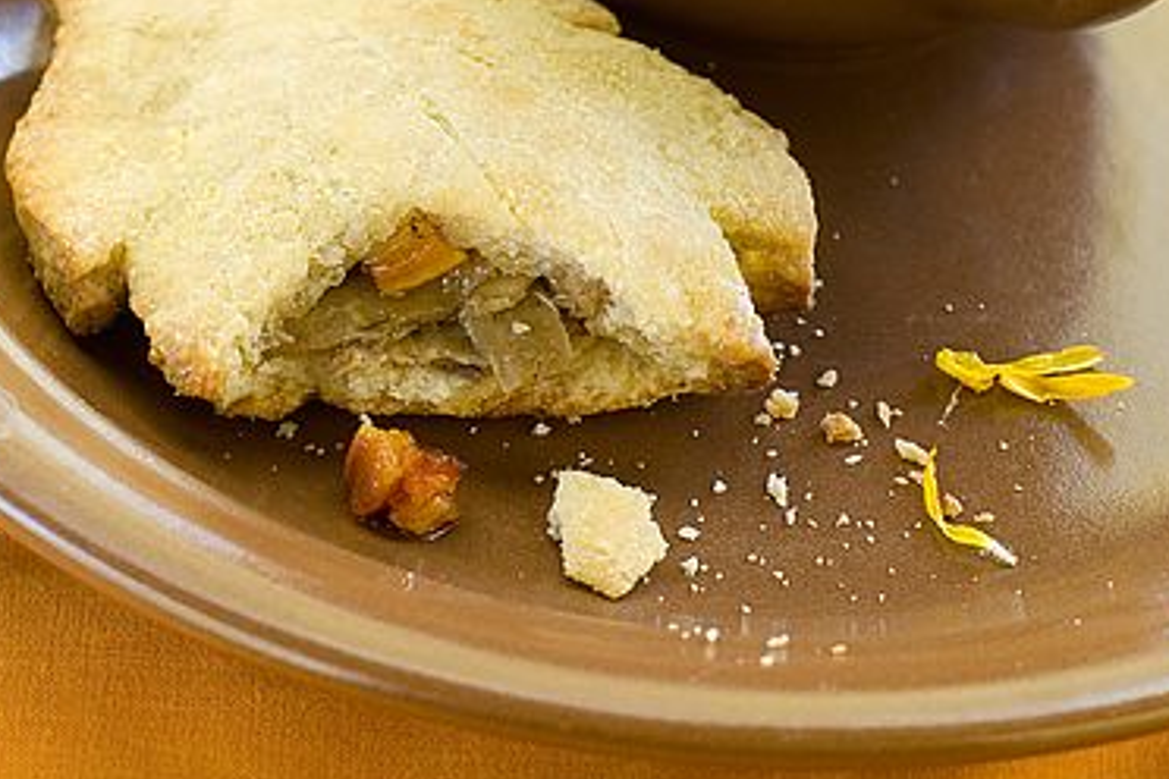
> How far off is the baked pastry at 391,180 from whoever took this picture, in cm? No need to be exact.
40 centimeters
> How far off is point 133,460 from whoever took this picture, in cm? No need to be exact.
39 centimeters
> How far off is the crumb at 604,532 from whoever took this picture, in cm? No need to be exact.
39 centimeters
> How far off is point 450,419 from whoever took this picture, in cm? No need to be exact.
41 centimeters
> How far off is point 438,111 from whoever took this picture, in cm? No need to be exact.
41 centimeters
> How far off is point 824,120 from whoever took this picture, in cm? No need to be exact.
45 centimeters
